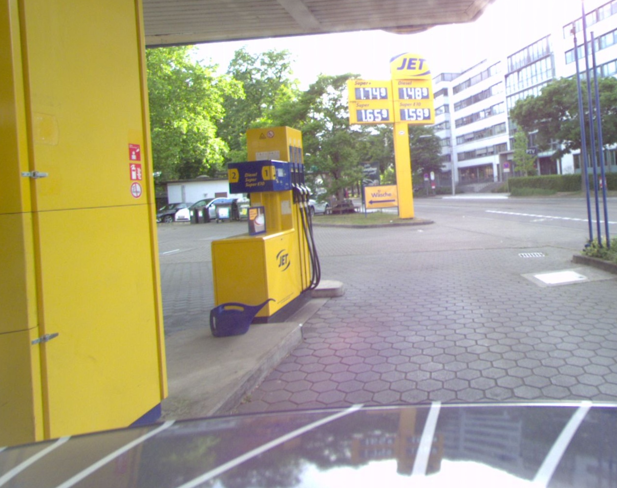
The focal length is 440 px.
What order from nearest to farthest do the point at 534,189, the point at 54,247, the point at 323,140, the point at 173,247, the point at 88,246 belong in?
1. the point at 54,247
2. the point at 88,246
3. the point at 173,247
4. the point at 323,140
5. the point at 534,189

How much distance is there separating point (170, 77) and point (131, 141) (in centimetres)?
4157

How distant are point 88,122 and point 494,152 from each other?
72741 millimetres

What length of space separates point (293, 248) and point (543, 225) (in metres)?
13.3

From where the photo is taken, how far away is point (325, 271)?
10.2 m

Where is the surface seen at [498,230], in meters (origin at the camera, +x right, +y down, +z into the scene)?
(7.03, -0.39, 15.44)

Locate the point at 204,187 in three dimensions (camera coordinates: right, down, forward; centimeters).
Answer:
(-776, -478, 4000)

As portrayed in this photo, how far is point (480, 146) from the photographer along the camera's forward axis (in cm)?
6822

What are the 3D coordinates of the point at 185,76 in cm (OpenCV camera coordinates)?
(-948, -1375, 3915)

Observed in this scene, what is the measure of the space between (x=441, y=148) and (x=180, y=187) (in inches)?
1593

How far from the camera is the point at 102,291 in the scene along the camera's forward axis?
2.85 meters

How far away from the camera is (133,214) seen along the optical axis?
307 cm

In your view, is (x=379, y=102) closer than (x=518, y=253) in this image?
No

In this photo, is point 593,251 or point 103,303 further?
point 593,251

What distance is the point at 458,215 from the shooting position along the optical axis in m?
23.8

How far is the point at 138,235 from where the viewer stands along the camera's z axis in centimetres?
307

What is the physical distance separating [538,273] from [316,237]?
11.3 m

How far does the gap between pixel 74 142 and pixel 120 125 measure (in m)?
0.35

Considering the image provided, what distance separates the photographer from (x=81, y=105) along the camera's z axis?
2.72m

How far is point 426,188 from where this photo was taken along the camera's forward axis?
2960 inches

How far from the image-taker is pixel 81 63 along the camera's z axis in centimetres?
269

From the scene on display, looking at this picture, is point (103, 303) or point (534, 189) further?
point (534, 189)

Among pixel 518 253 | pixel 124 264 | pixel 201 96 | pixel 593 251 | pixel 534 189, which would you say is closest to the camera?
pixel 124 264
